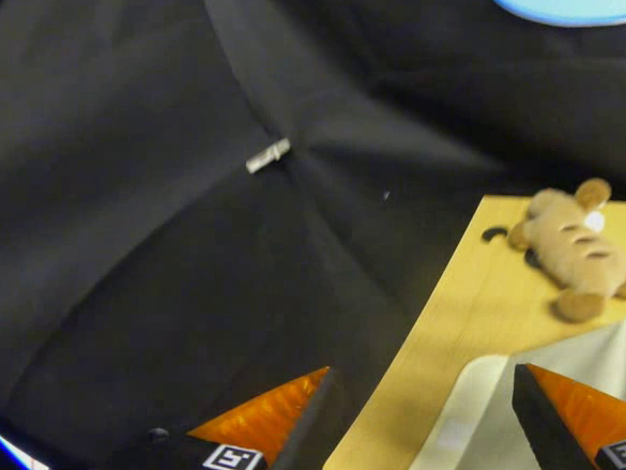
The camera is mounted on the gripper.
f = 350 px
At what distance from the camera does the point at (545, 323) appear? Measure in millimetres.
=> 365 millimetres
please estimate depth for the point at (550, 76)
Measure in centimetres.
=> 39.9 centimetres
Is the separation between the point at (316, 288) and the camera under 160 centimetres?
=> yep
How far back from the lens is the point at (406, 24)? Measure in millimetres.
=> 482 millimetres
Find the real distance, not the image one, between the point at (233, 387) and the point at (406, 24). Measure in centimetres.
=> 85.2 centimetres
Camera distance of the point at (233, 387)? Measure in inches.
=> 26.5 inches
